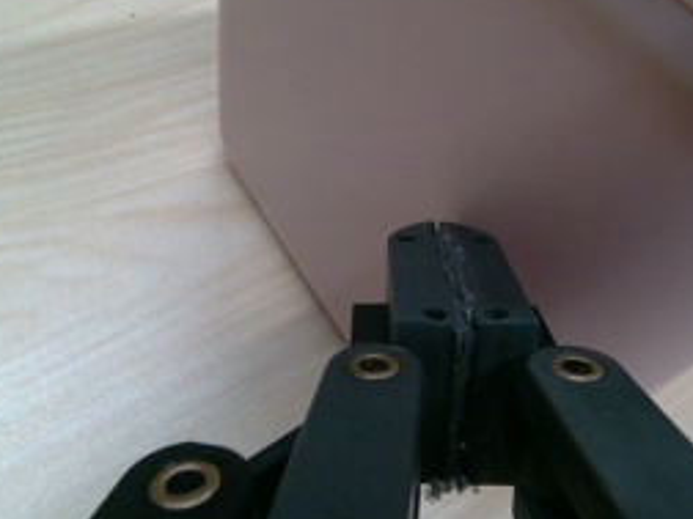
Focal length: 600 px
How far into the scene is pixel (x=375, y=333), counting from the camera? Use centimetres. 9.0 centimetres
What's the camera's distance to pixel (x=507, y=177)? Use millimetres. 86 millimetres
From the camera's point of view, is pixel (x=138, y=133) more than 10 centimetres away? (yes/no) yes
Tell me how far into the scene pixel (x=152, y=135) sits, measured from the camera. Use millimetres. 208 millimetres
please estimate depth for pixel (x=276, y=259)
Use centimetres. 18.6 centimetres
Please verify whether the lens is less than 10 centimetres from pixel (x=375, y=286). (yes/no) no
